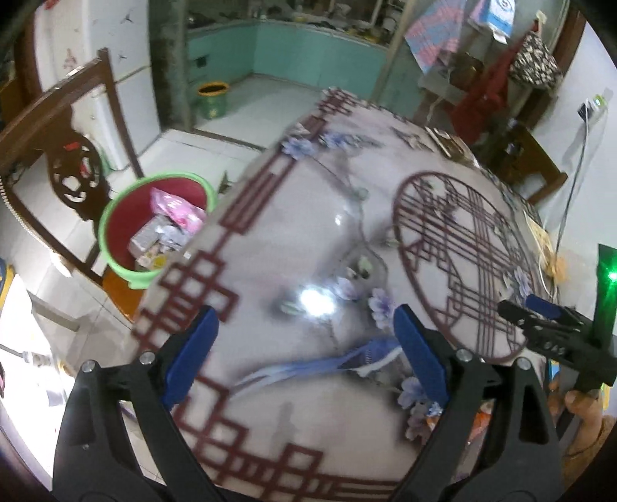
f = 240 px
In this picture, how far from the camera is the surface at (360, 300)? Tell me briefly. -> Maybe 28.1 cm.
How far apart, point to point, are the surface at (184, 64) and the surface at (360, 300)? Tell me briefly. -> My estimate is 171.9 cm.
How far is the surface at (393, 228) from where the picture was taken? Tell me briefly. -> 35.3 cm from the camera.
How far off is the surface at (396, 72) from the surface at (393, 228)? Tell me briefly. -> Roughly 98.5 cm.
